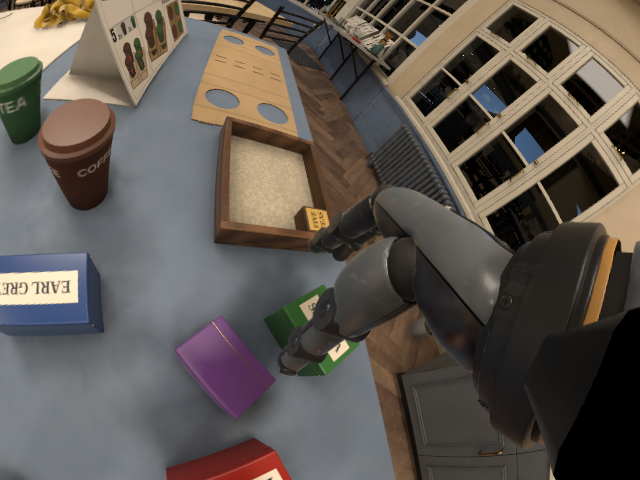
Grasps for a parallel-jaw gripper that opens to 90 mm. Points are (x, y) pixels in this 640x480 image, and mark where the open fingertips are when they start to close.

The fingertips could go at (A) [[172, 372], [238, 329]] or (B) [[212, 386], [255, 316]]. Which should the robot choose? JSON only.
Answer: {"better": "A", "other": "finger_hits_object"}

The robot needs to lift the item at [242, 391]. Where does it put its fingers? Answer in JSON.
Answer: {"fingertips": [[191, 392], [247, 344]]}

